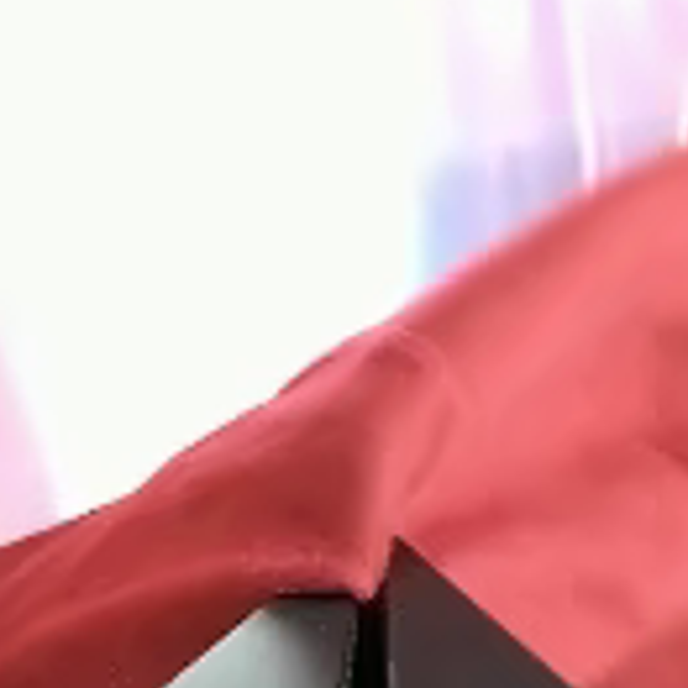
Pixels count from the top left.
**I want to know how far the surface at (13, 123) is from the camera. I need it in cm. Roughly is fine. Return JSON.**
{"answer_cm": 25}

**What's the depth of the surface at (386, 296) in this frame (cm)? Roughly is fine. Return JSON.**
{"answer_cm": 30}

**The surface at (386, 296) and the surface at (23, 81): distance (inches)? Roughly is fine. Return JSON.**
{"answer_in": 4}

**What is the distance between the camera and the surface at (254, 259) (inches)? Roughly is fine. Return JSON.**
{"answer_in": 11}

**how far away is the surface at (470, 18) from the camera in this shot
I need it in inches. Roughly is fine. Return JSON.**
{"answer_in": 12}

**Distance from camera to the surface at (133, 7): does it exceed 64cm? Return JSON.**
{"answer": false}

